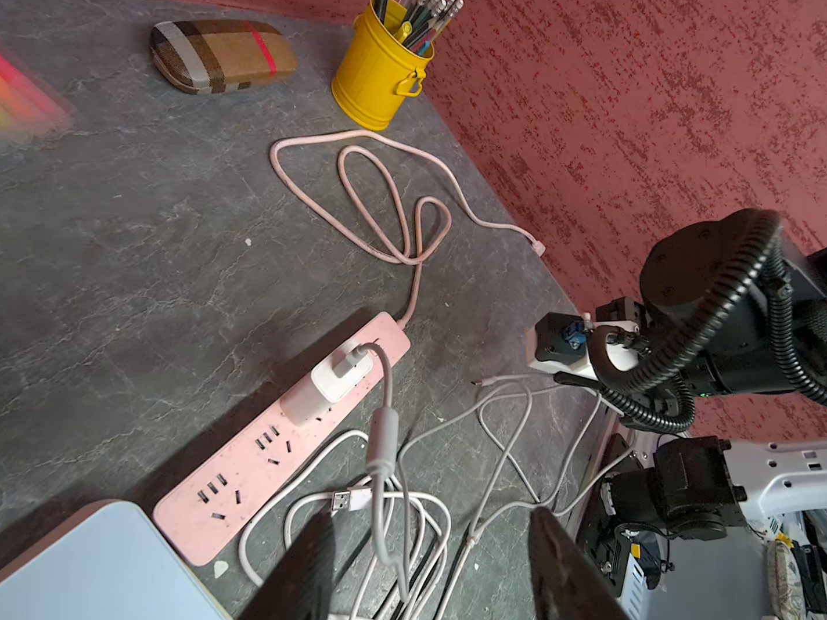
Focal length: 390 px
lateral correction for the pink power strip: 13.5 centimetres left
axial distance tip to the pink power strip: 9.5 centimetres
